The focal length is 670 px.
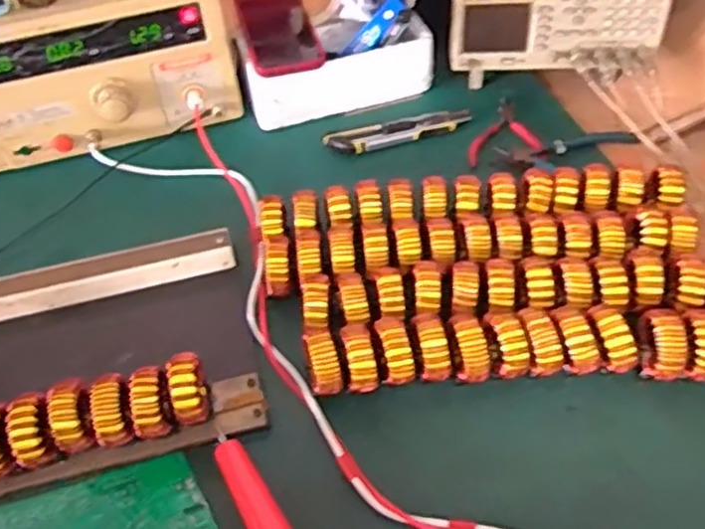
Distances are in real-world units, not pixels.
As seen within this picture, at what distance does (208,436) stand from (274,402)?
0.06 m

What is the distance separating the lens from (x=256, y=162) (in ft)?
2.41

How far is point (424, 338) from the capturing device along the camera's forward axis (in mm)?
512

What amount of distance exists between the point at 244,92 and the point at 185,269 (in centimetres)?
25.3

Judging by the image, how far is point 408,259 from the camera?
1.880 ft

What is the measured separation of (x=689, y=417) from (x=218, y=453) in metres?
0.35

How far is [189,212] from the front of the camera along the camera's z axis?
69.9 centimetres

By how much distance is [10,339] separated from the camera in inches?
22.90

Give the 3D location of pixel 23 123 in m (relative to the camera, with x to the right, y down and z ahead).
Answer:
(-0.347, -0.148, 0.697)

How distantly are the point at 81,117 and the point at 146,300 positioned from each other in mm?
233

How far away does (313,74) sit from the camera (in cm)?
74.5

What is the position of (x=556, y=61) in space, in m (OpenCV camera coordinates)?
(0.217, -0.217, 0.726)

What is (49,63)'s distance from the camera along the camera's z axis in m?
0.66

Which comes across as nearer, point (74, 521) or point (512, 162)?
point (74, 521)

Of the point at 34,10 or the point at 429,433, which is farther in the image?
the point at 34,10

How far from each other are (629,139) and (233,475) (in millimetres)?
523

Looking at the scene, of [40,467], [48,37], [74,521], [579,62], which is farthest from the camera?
[579,62]

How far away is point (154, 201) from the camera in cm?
70.1

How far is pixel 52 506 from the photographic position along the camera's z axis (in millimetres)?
440

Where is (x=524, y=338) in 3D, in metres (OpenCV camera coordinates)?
(0.127, 0.055, 0.504)

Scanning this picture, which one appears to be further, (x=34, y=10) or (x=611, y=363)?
(x=34, y=10)

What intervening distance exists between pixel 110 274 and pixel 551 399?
38.4 centimetres

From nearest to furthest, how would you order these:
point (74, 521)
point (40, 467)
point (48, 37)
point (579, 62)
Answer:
point (74, 521) → point (40, 467) → point (48, 37) → point (579, 62)
